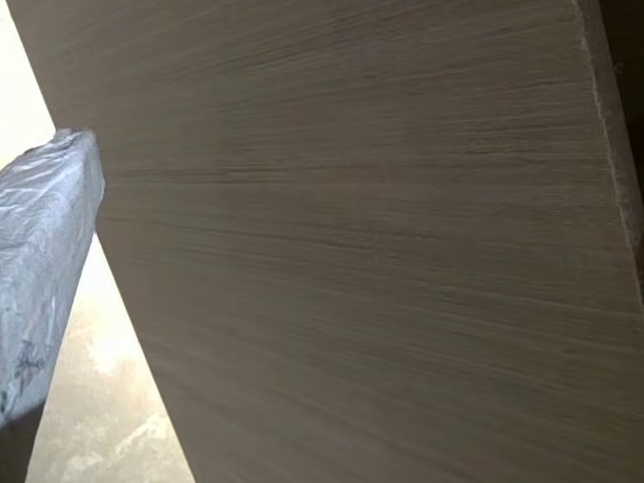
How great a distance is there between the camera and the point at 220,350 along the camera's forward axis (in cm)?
26.3

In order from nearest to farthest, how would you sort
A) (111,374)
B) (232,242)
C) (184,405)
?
(232,242)
(184,405)
(111,374)

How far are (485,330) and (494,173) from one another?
35 mm

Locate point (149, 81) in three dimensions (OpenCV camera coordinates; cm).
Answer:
(-5.1, -4.7, 21.9)

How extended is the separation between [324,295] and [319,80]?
59 millimetres

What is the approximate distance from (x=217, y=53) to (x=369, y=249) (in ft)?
0.204

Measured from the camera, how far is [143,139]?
24.1cm

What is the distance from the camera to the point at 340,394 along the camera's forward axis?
207mm

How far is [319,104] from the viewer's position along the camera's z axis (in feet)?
0.523

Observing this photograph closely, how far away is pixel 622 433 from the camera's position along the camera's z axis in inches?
5.27

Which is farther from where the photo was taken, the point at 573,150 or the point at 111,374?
the point at 111,374

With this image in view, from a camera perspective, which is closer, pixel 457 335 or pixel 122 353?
pixel 457 335

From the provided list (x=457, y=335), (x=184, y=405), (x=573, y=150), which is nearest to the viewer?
(x=573, y=150)

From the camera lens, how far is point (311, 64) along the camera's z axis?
0.512 ft

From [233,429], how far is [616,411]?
18.1cm

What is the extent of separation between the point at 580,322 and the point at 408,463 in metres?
0.081

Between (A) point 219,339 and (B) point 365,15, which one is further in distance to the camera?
(A) point 219,339

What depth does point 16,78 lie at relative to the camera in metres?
0.553

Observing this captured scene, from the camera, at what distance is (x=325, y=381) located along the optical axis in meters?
0.210

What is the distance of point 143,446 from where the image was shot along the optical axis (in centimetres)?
60.1

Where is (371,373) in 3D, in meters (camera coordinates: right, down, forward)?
(0.012, 0.033, 0.190)

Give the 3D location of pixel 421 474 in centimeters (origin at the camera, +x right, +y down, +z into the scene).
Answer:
(2.5, 5.9, 19.3)

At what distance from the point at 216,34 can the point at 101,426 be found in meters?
0.463
